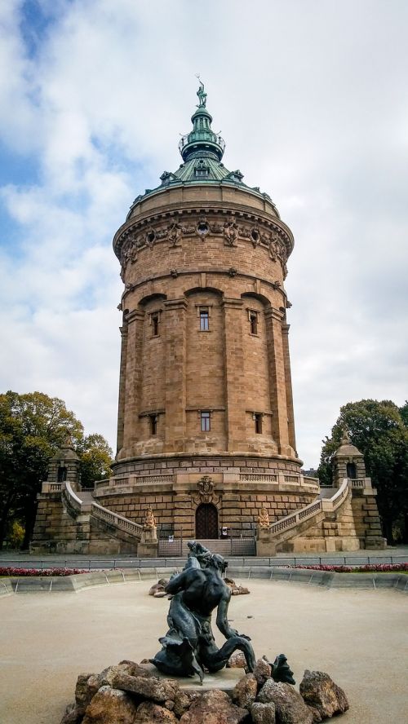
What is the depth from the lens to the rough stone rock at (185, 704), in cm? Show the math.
Edges: (197, 691), (178, 717)
Actual span parallel to the image plane ≈ 34.6 cm
Span in pixels = √((197 - 178)² + (717 - 691)²) = 32 px
Focal length ≈ 530 px
Distance = focal length · actual span / span in pixels = 530 · 34.6 / 32 = 573.1 cm
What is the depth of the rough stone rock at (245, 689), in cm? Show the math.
Edges: (247, 674), (247, 708)
Actual span parallel to the image plane ≈ 37.8 cm
Span in pixels = 708 - 674 = 34 px
Distance = focal length · actual span / span in pixels = 530 · 37.8 / 34 = 589.2 cm
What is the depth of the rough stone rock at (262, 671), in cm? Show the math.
Edges: (262, 658), (261, 687)
Actual span parallel to the image plane ≈ 33.8 cm
Span in pixels = √((262 - 261)² + (687 - 658)²) = 29 px
Distance = focal length · actual span / span in pixels = 530 · 33.8 / 29 = 617.7 cm
